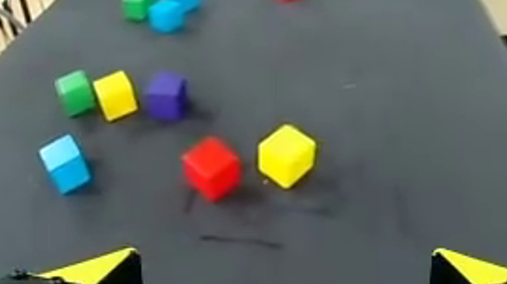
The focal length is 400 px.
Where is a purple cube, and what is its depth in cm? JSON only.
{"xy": [168, 87], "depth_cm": 34.1}
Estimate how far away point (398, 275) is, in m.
0.256
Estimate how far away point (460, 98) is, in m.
0.400
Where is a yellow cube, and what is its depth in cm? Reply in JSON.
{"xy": [285, 153], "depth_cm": 29.5}
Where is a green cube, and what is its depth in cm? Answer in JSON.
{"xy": [76, 93], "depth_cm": 33.9}
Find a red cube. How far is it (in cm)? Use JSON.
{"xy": [210, 166], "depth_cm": 28.1}
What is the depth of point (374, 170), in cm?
32.4
